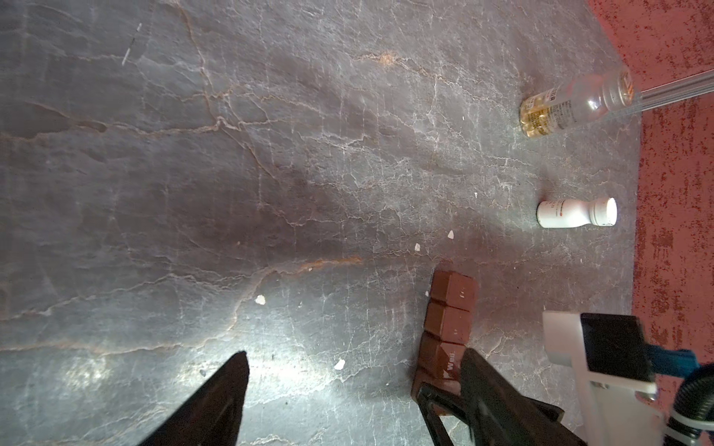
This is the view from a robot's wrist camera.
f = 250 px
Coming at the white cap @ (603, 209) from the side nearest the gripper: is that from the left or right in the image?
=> left
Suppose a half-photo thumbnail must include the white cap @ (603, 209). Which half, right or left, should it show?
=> right
